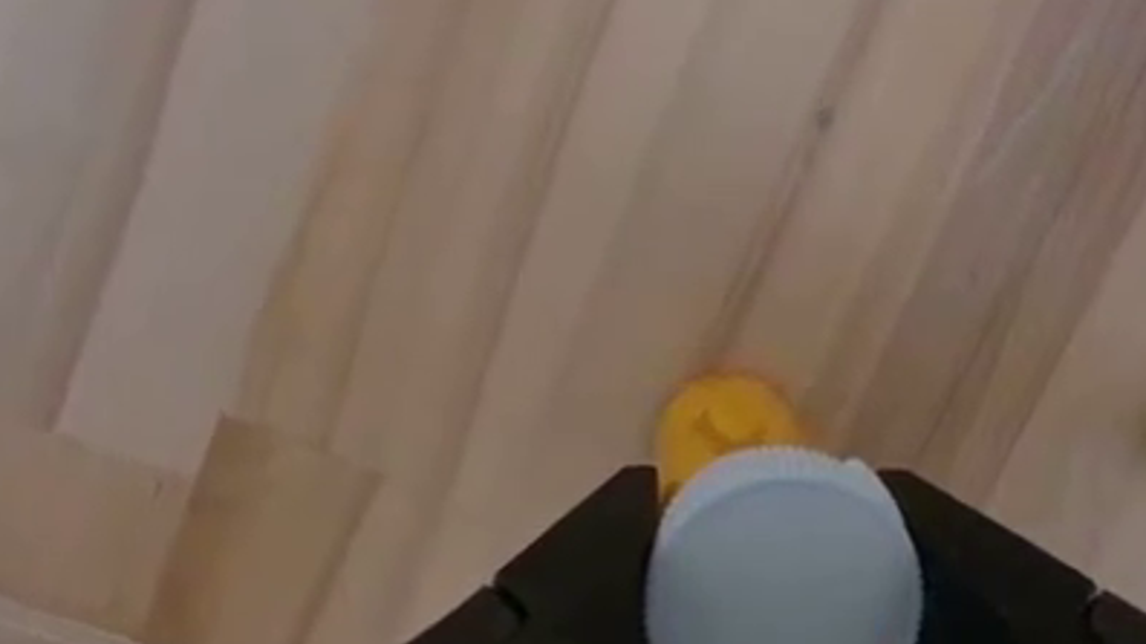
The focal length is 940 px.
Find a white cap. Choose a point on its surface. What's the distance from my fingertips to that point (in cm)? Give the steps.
Where the fingertips would meet: at (777, 524), depth ≈ 11.0 cm
White cap: at (783, 581), depth ≈ 8.1 cm
Forward = object depth - fingertip depth = 8.1 - 11.0 = -2.9 cm
Right of the fingertips ≈ -0.2 cm
Down from the fingertips ≈ 0.0 cm
Total distance = sqrt(forward^2 + right^2 + down^2) = sqrt((-2.9)^2 + (-0.2)^2 + 0.0^2) = 2.9 cm
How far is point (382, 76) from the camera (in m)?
0.134
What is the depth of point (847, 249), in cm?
14.1
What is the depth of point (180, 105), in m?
0.133
